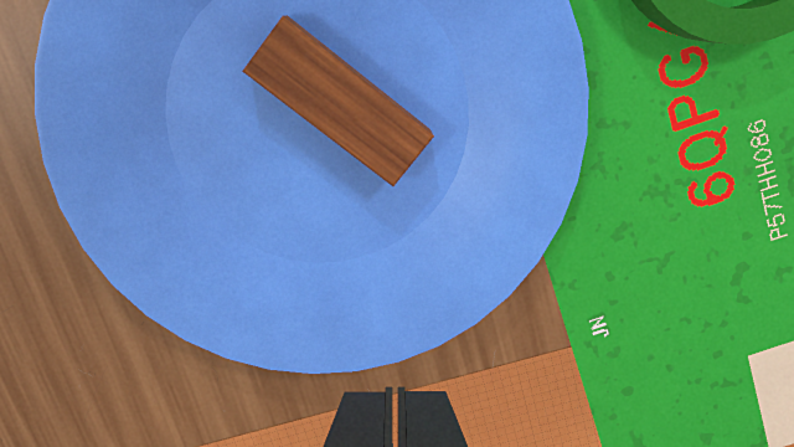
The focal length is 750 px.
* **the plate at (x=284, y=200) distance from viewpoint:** 0.352 metres
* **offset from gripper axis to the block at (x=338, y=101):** Left 0.024 metres and up 0.024 metres
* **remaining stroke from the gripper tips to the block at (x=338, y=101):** 0.213 metres
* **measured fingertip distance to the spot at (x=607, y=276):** 0.276 metres
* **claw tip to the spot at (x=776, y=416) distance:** 0.356 metres
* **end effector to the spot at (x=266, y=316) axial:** 0.225 metres
